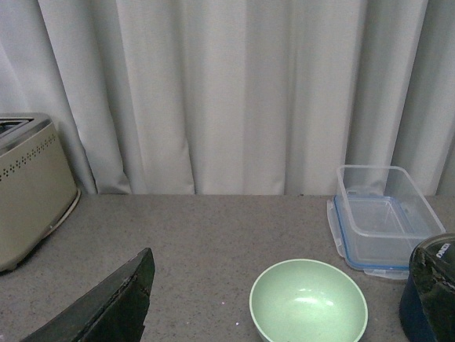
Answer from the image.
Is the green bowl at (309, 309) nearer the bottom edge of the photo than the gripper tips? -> Yep.
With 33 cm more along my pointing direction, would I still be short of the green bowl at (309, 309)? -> nope
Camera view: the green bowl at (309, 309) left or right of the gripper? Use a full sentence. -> With respect to the fingers, the green bowl at (309, 309) is located on the right.
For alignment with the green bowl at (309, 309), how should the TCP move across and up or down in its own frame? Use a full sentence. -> In the tool frame, pointing the fingers straight at the green bowl at (309, 309) calls for a shift of 6.8 cm right and 27.7 cm down.
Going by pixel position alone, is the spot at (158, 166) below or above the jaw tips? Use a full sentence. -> The spot at (158, 166) appears above the jaw tips in the shot.
